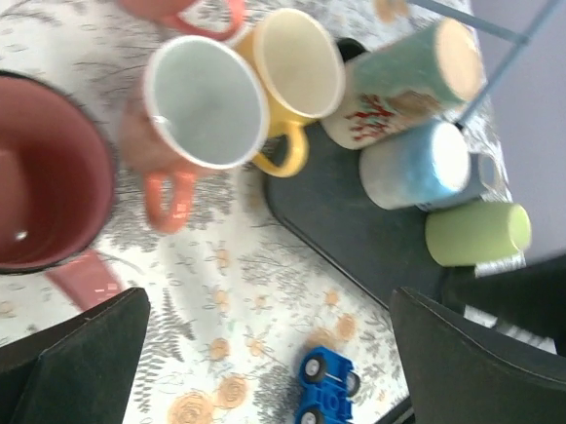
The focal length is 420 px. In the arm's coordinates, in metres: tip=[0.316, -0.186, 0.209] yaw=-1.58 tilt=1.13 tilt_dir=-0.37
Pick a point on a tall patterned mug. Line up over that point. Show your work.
Tall patterned mug: at (411, 80)
Going straight down, the gripper lands at: (110, 293)
Error right in the picture ≈ 0.210 m
Error up in the picture ≈ 0.186 m
Picture right, in the arm's axes = (cos(yaw), sin(yaw)) = (cos(-1.58), sin(-1.58)) = (-0.009, -1.000)
Picture up, in the arm's axes = (-sin(yaw), cos(yaw)) = (1.000, -0.009)
Move = error right × picture right + error up × picture up = 0.210 × (-0.009, -1.000) + 0.186 × (1.000, -0.009) = (0.184, -0.212) m
Target = tip + move = (0.316, -0.186) + (0.184, -0.212) = (0.500, -0.398) m
Distance to move = √(0.184² + (-0.212)²) = 0.281 m
Lined up already (within 0.02 m)? 0.281 ≥ 0.02, so no
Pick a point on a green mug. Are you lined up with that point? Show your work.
Green mug: at (477, 233)
Going straight down, the gripper lands at: (110, 293)
Error right in the picture ≈ 0.395 m
Error up in the picture ≈ 0.074 m
Picture right, in the arm's axes = (cos(yaw), sin(yaw)) = (cos(-1.58), sin(-1.58)) = (-0.009, -1.000)
Picture up, in the arm's axes = (-sin(yaw), cos(yaw)) = (1.000, -0.009)
Move = error right × picture right + error up × picture up = 0.395 × (-0.009, -1.000) + 0.074 × (1.000, -0.009) = (0.070, -0.396) m
Target = tip + move = (0.316, -0.186) + (0.070, -0.396) = (0.386, -0.582) m
Distance to move = √(0.070² + (-0.396)²) = 0.402 m
Lined up (within 0.02 m)? 0.402 ≥ 0.02, so no
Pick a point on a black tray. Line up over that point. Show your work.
Black tray: at (368, 238)
Going straight down, the gripper lands at: (110, 293)
Error right in the picture ≈ 0.280 m
Error up in the picture ≈ 0.066 m
Picture right, in the arm's axes = (cos(yaw), sin(yaw)) = (cos(-1.58), sin(-1.58)) = (-0.009, -1.000)
Picture up, in the arm's axes = (-sin(yaw), cos(yaw)) = (1.000, -0.009)
Move = error right × picture right + error up × picture up = 0.280 × (-0.009, -1.000) + 0.066 × (1.000, -0.009) = (0.063, -0.281) m
Target = tip + move = (0.316, -0.186) + (0.063, -0.281) = (0.379, -0.467) m
Distance to move = √(0.063² + (-0.281)²) = 0.288 m
Lined up already (within 0.02 m)? 0.288 ≥ 0.02, so no
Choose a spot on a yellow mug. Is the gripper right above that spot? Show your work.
Yellow mug: at (288, 49)
Going straight down, the gripper lands at: (110, 293)
Error right in the picture ≈ 0.102 m
Error up in the picture ≈ 0.192 m
Picture right, in the arm's axes = (cos(yaw), sin(yaw)) = (cos(-1.58), sin(-1.58)) = (-0.009, -1.000)
Picture up, in the arm's axes = (-sin(yaw), cos(yaw)) = (1.000, -0.009)
Move = error right × picture right + error up × picture up = 0.102 × (-0.009, -1.000) + 0.192 × (1.000, -0.009) = (0.191, -0.104) m
Target = tip + move = (0.316, -0.186) + (0.191, -0.104) = (0.507, -0.290) m
Distance to move = √(0.191² + (-0.104)²) = 0.217 m
Lined up (within 0.02 m)? 0.217 ≥ 0.02, so no
